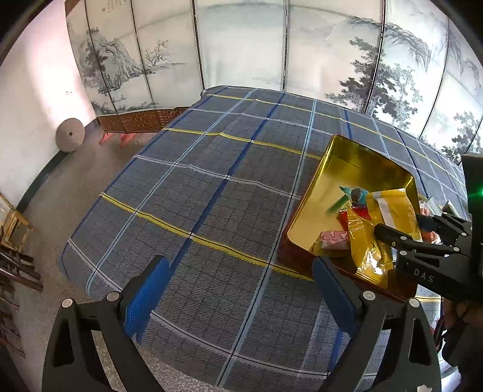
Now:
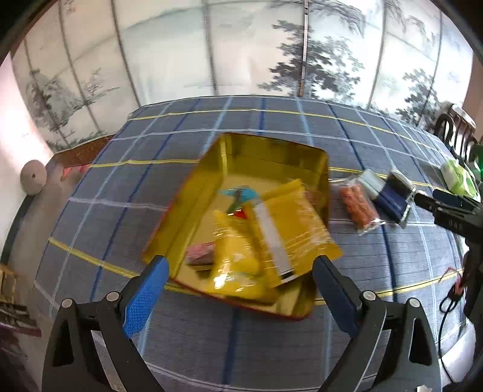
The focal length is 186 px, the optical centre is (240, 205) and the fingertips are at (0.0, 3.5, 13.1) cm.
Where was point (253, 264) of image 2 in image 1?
[379, 254]
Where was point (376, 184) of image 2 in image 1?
[437, 212]
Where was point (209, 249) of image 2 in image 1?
[342, 237]
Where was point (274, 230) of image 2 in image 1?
[393, 226]
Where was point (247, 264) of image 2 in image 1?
[376, 254]
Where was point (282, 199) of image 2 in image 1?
[393, 201]
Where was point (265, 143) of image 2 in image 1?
[369, 154]
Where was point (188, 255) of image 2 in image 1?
[324, 240]
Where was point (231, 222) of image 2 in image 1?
[359, 215]
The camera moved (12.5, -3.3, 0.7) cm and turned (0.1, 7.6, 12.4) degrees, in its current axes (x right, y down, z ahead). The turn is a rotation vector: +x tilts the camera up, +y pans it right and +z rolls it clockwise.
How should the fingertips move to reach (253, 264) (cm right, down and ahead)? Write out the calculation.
In image 1: (379, 254)
Lens distortion: too large to triangulate
Depth by eye: about 16.6 cm
Right of the camera: about 1.2 cm
Down from the camera: about 5.5 cm
Offset = (right, down, depth) - fingertips = (1.2, 5.5, 16.6) - (0.0, 3.5, 13.1) = (1.2, 2.0, 3.5) cm
If I closed now, would that point be between the fingertips? no
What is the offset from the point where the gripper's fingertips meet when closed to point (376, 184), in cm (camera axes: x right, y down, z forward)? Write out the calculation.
In image 1: (437, 212)
Lens distortion: too large to triangulate
Depth by eye: about 25.2 cm
Right of the camera: about 22.9 cm
Down from the camera: about -3.4 cm
Offset = (right, down, depth) - fingertips = (22.9, -3.4, 25.2) - (0.0, 3.5, 13.1) = (22.9, -6.9, 12.1) cm
If I closed now, would that point be between the fingertips? no
